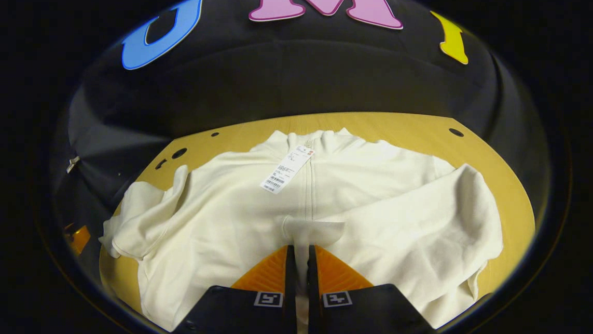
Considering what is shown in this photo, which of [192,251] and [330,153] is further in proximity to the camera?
[330,153]

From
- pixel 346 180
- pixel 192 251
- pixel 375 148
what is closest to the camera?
pixel 192 251

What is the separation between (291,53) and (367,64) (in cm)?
19.1

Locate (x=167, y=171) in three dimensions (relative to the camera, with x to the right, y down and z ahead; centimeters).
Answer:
(-33.7, 0.6, 33.9)

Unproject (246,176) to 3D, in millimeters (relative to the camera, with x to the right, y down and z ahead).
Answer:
(-82, 17, 264)

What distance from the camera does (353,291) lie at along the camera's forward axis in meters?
0.057

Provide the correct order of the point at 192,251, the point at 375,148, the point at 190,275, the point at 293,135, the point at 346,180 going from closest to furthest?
the point at 190,275, the point at 192,251, the point at 346,180, the point at 375,148, the point at 293,135

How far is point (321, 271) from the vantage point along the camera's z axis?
0.287ft

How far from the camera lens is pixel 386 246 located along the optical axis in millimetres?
131

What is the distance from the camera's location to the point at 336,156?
281mm

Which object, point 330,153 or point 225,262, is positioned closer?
point 225,262

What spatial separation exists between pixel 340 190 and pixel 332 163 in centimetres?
6.6

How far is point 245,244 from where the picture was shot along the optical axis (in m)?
0.162

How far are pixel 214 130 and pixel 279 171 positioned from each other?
0.367m

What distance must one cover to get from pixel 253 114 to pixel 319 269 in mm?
470

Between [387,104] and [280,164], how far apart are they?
40.6 cm

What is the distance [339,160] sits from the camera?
27.1 centimetres

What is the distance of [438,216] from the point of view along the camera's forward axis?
142 mm

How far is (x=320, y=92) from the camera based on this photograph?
15.93 inches

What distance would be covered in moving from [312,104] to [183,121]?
0.409 metres

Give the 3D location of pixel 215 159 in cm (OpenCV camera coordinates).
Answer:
(-16.6, -1.9, 31.1)

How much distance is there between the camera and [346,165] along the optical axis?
25.8 cm

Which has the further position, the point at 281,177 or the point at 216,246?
the point at 281,177
